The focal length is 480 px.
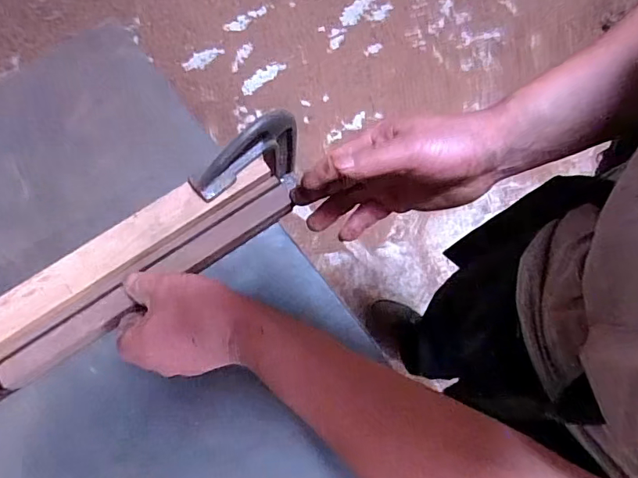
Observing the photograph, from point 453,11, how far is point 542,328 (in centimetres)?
141.2

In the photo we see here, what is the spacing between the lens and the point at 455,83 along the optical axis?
4.763 ft

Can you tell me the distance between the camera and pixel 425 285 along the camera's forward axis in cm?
127.3

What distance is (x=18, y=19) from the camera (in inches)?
52.53

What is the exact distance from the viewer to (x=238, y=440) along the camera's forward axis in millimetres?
405

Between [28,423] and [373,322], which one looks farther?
[373,322]

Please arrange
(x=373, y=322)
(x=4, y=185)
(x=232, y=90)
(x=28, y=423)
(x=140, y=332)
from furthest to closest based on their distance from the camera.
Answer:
(x=232, y=90) → (x=373, y=322) → (x=4, y=185) → (x=28, y=423) → (x=140, y=332)

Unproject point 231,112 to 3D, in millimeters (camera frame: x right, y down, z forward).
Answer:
(-249, -361, 1346)

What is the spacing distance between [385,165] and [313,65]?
47.08 inches

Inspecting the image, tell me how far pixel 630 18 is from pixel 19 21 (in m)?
1.545

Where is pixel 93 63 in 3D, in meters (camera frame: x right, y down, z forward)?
(-0.236, -0.183, 0.484)

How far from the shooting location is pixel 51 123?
1.522 feet

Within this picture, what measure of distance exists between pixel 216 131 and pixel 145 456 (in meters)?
1.067

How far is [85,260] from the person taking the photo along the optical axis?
378 mm

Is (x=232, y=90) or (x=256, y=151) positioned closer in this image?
(x=256, y=151)

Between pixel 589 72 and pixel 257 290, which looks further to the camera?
pixel 257 290

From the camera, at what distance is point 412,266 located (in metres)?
1.289

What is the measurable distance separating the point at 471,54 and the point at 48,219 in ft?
4.570

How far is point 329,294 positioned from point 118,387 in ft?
0.666

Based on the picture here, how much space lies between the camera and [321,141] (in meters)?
1.368

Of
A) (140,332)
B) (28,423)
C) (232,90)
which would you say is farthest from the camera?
(232,90)

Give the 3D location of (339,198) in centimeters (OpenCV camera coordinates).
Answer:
(1.7, -3.4, 40.8)

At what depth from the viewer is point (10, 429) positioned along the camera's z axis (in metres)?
0.385
